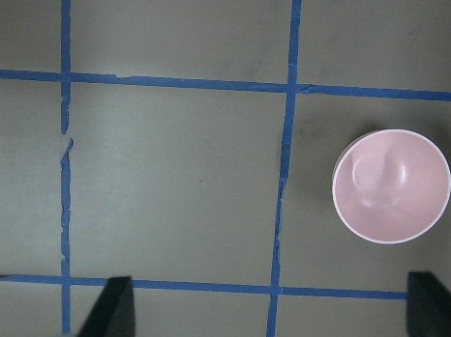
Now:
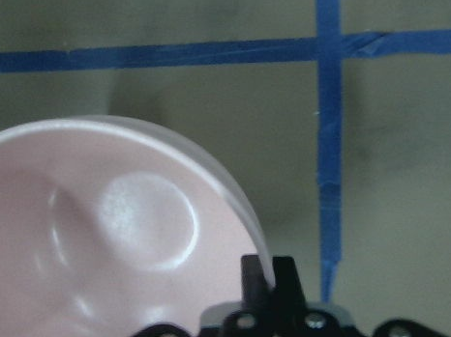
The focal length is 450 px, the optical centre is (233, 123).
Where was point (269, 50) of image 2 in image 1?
[268, 87]
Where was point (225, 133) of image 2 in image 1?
[246, 119]
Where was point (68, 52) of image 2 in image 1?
[183, 79]
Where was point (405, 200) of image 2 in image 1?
[315, 151]
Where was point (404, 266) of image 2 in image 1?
[313, 180]
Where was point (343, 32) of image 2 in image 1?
[297, 83]
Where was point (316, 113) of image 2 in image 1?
[284, 113]
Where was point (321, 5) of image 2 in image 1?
[290, 72]
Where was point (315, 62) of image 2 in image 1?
[285, 93]
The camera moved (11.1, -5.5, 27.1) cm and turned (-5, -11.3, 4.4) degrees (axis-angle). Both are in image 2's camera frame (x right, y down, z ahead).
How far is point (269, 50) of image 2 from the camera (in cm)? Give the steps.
In image 1: (268, 87)
Lens distortion: small
Without the rotation = (268, 87) rotated by (5, 11.3, -4.4) degrees = (356, 39)
Parallax in x = 356 − 269 = 87 px
Pixels from centre = 356 − 233 = 123 px
Depth = (focal length × move right − pixels from centre × move ahead) / parallax = (450 × 11.1 − 123 × 27.1) / 87 = (4995 − 3333.3) / 87 = 1661.7 / 87 = 19.1 cm
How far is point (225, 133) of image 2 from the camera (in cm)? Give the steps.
In image 1: (246, 119)
Lens distortion: small
Without the rotation = (246, 119) rotated by (5, 11.3, -4.4) degrees = (335, 74)
Parallax in x = 335 − 225 = 110 px
Pixels from centre = 335 − 233 = 102 px
Depth = (focal length × move right − pixels from centre × move ahead) / parallax = (450 × 11.1 − 102 × 27.1) / 110 = (4995 − 2764.2) / 110 = 2230.8 / 110 = 20.3 cm
